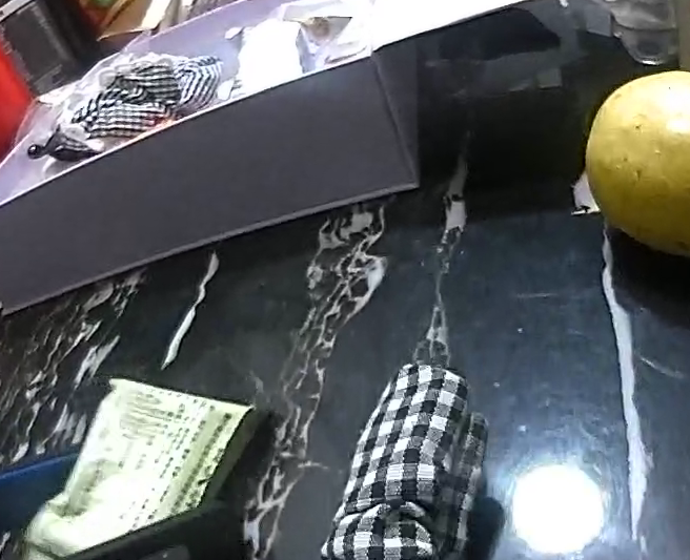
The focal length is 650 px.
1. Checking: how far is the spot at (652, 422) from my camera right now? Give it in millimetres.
141 mm
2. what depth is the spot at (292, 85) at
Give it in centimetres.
23.1 cm
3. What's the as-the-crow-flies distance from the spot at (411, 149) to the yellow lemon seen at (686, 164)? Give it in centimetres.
11.8 cm
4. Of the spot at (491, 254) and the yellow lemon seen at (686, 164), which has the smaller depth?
the yellow lemon seen at (686, 164)
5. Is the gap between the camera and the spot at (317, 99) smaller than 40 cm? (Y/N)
Y
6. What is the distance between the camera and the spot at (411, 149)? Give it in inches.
9.8 in
